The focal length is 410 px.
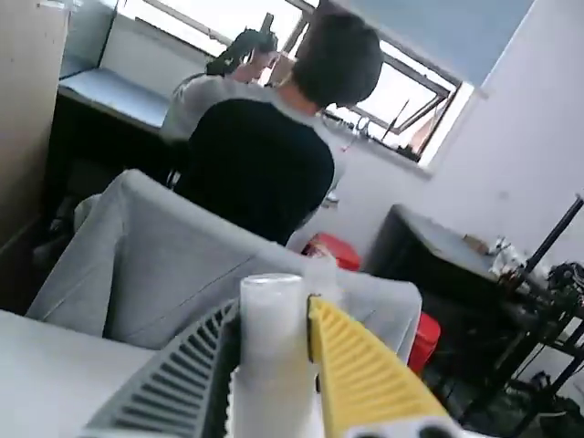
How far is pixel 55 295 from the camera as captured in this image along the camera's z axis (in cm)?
53.8

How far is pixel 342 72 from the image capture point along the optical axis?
2.605 feet

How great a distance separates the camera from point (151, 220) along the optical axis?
526mm

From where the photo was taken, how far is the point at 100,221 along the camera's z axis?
0.526 meters

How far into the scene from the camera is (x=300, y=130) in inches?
31.17

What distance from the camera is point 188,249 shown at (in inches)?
21.42

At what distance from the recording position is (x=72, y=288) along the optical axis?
540 mm

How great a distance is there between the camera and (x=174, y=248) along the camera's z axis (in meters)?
0.543

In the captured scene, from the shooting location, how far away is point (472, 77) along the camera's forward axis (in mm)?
2052
